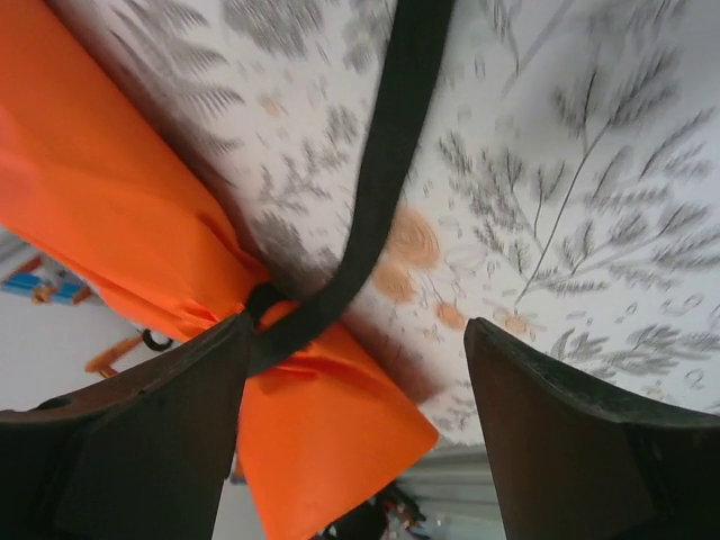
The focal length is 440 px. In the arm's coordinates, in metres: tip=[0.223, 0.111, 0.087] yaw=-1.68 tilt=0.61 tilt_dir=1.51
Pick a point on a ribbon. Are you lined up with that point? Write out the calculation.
Ribbon: pixel (381, 170)
Spot straight below the gripper: (461, 197)
Gap right in the picture ≈ -0.039 m
Gap up in the picture ≈ -0.001 m
Picture right, in the arm's axes = (cos(yaw), sin(yaw)) = (cos(-1.68), sin(-1.68)) = (-0.109, -0.994)
Picture up, in the arm's axes = (-sin(yaw), cos(yaw)) = (0.994, -0.109)
Move = gap right × picture right + gap up × picture up = -0.039 × (-0.109, -0.994) + (-0.001) × (0.994, -0.109) = (0.003, 0.039) m
Target = tip + move = (0.223, 0.111) + (0.003, 0.039) = (0.226, 0.150) m
Distance to move = √(0.003² + 0.039²) = 0.039 m
Lined up (within 0.02 m)? 0.039 ≥ 0.02, so no
